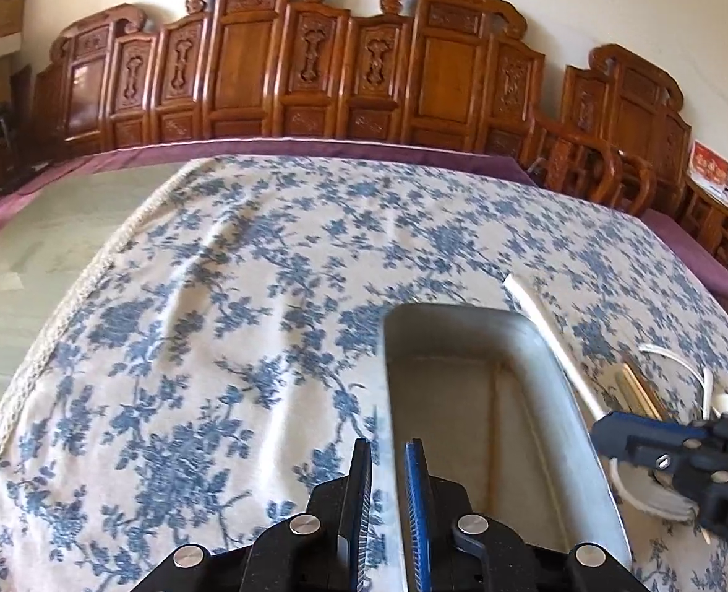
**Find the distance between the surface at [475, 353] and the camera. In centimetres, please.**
The camera is 29.1 cm from the surface at [475, 353].

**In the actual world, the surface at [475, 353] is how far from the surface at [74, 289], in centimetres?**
I get 41.8 cm.

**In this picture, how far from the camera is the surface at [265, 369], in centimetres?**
Around 27.4 cm.

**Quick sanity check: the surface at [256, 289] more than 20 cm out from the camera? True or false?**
True

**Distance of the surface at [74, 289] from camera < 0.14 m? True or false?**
False

